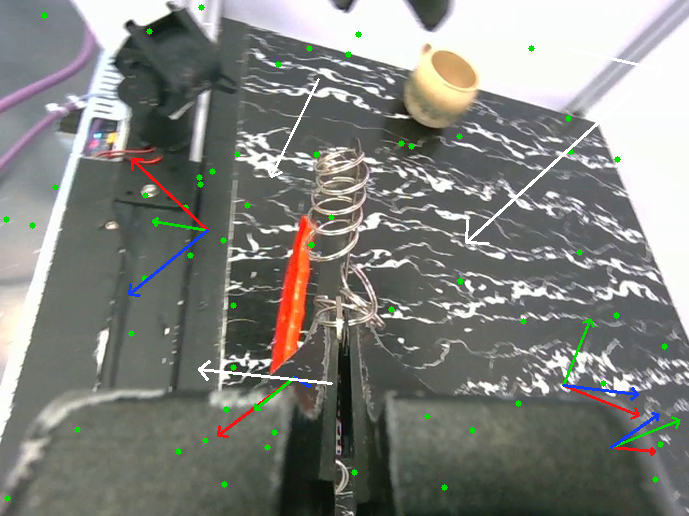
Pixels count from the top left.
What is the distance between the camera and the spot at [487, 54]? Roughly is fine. ~76 cm
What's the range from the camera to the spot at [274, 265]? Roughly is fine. ~47 cm
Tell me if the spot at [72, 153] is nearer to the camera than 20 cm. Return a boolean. False
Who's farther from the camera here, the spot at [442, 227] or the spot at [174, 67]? The spot at [442, 227]
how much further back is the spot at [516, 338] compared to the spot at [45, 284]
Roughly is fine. ~16 cm
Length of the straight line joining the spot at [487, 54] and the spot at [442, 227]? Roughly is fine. ~40 cm
